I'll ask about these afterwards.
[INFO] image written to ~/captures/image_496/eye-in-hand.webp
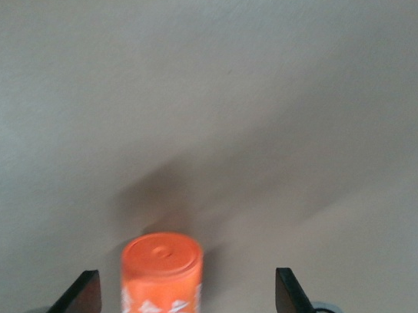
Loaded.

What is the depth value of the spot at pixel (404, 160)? I'd say 21.1 centimetres.
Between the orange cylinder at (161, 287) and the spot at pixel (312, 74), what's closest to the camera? The orange cylinder at (161, 287) is closer to the camera.
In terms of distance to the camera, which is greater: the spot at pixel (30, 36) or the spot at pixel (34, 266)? the spot at pixel (34, 266)
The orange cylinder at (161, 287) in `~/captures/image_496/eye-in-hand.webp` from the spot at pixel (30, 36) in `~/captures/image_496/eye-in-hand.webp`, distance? They're about 14.4 centimetres apart.
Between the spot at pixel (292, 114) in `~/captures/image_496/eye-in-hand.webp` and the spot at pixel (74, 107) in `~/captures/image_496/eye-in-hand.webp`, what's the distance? They're about 12.7 centimetres apart.
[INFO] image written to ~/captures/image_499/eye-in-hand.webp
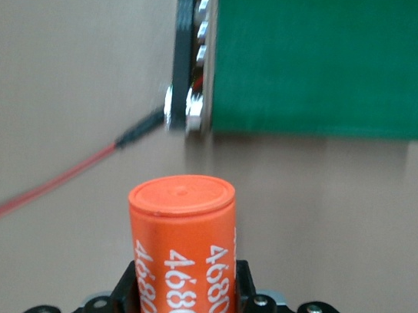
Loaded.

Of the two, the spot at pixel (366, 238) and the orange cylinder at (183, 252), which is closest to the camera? The orange cylinder at (183, 252), I think.
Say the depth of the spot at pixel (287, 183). About 25.1 centimetres.
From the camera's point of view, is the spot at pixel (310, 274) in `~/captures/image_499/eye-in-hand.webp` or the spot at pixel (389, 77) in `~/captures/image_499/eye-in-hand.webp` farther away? Farther: the spot at pixel (310, 274) in `~/captures/image_499/eye-in-hand.webp`
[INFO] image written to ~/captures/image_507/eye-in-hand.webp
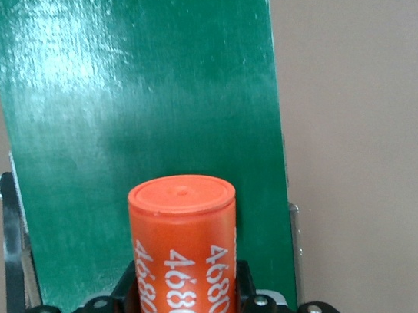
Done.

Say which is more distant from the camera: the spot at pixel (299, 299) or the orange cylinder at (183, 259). The spot at pixel (299, 299) is more distant.
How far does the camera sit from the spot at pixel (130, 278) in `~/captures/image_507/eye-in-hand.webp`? 13.8 centimetres, roughly.
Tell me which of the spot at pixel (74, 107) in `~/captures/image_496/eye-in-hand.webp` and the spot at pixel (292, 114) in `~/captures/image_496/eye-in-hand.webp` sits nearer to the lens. The spot at pixel (74, 107) in `~/captures/image_496/eye-in-hand.webp` is closer.
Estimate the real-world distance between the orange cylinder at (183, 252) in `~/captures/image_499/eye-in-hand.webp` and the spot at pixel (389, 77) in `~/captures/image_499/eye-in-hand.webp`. Just about 15.9 centimetres.
